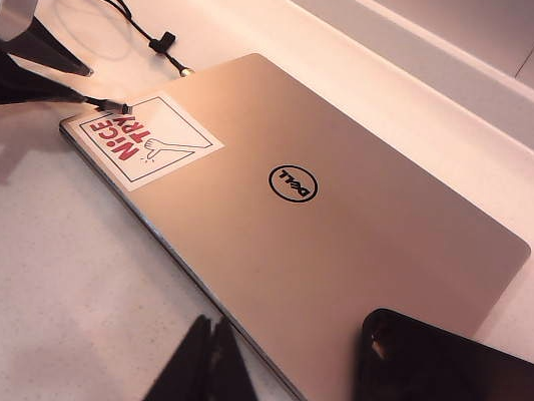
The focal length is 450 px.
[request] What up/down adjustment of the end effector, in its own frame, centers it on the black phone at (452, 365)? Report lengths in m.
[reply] 0.16 m down
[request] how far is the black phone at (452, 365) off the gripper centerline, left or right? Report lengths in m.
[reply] 0.12 m to the right
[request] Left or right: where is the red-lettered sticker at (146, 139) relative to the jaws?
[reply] Left
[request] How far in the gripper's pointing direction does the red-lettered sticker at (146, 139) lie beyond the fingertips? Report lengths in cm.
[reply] 26 cm
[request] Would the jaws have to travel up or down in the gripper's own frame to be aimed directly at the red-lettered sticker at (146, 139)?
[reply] Down
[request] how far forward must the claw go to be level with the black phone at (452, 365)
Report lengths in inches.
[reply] 4 in
